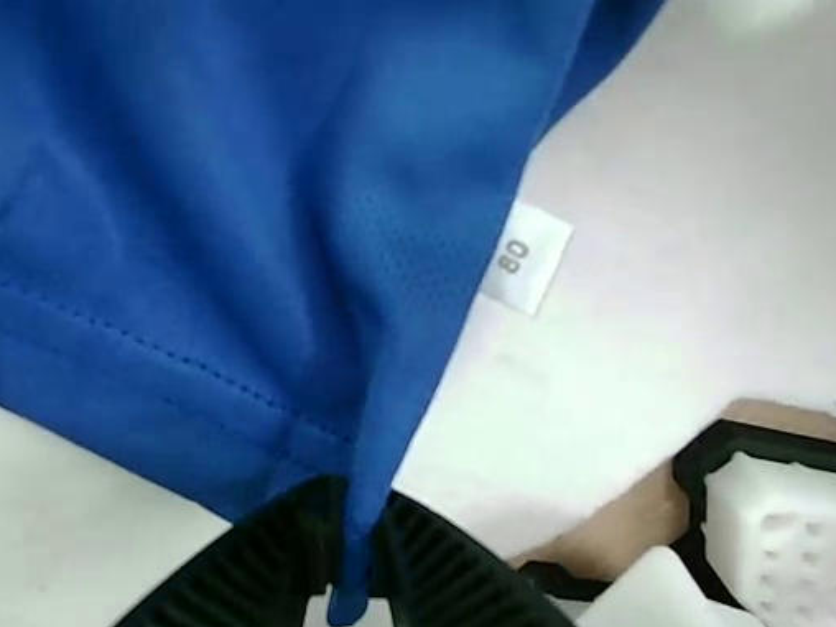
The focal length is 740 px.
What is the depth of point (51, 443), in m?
0.142
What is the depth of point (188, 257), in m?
0.124
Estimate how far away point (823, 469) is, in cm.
17.4
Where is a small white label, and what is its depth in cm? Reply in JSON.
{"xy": [527, 255], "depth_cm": 13.7}
